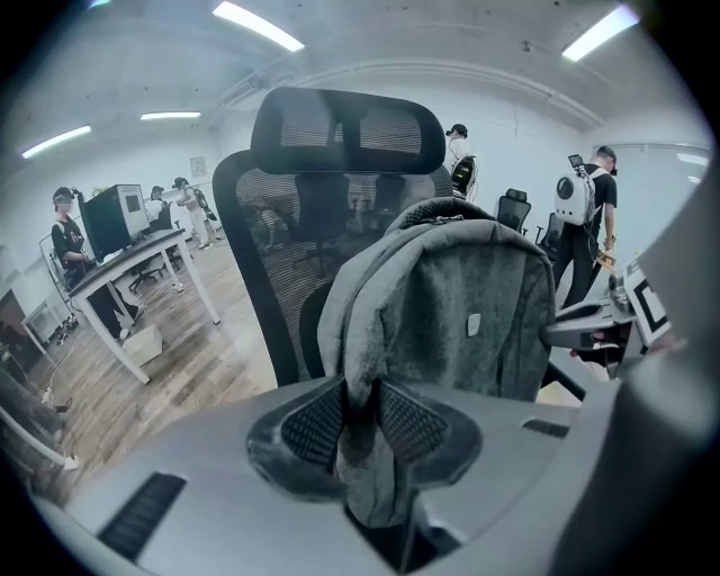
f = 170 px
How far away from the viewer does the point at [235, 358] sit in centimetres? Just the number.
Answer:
92.6
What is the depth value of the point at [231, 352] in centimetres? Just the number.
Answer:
95.5
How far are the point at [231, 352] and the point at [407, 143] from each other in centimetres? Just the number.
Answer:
138.3
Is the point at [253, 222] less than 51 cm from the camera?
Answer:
Yes
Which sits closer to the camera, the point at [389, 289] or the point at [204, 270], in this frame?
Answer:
point at [389, 289]
